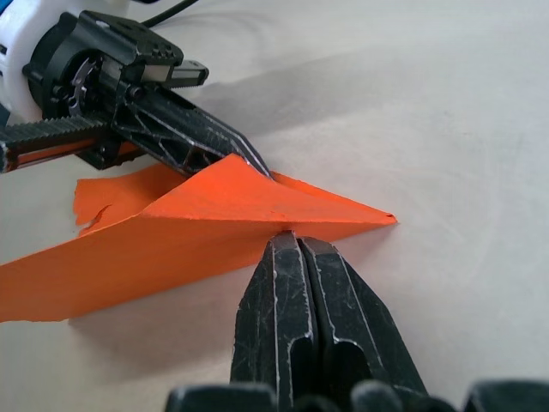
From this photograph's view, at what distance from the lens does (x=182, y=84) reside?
174 mm

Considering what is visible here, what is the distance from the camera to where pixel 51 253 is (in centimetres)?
9.5

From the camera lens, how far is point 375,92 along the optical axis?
0.586 ft

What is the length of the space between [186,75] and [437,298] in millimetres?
153

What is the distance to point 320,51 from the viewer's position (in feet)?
0.677

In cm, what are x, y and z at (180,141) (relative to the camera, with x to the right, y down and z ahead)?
(-3.9, -2.6, 14.1)

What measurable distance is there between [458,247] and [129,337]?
142mm

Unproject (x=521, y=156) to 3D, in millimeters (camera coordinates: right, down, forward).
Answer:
(105, -20, 141)

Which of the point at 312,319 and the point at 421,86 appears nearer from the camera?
the point at 312,319

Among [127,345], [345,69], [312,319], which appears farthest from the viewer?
[345,69]

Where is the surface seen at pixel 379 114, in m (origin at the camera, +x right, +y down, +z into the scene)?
(0.053, -0.046, 0.170)

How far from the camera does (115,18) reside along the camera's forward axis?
139 millimetres

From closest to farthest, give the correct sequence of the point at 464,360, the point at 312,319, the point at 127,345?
the point at 312,319, the point at 464,360, the point at 127,345

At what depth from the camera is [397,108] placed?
6.68 inches

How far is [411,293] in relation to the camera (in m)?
0.122

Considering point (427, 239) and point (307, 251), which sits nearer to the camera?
point (307, 251)

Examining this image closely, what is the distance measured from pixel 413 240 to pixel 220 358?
0.292 ft

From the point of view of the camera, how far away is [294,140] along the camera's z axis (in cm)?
17.4

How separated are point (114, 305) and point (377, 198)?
129mm

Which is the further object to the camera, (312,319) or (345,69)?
(345,69)

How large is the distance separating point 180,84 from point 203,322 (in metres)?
0.117

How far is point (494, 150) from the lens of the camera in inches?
5.72

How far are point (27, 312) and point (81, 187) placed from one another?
8.4 cm
